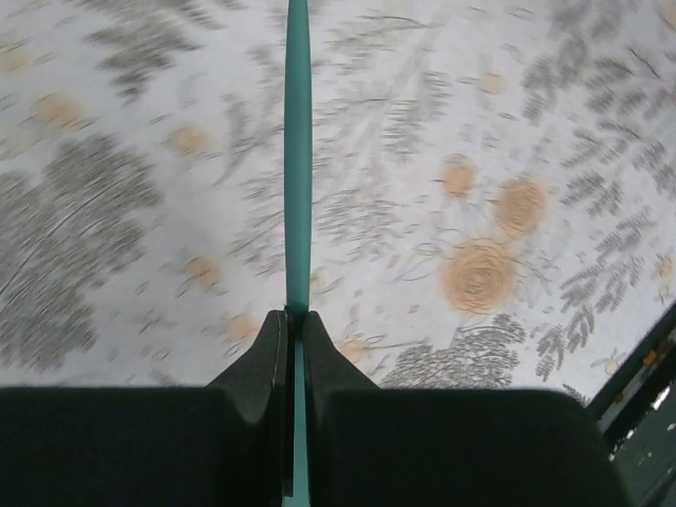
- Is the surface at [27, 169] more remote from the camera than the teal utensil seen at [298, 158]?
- yes
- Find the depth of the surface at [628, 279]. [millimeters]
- roughly 265 mm
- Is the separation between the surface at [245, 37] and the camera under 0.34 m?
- yes
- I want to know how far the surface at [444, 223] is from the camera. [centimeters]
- roughly 24 cm
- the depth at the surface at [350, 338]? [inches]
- roughly 9 in
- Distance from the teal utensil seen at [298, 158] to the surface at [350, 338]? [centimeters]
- roughly 13 cm
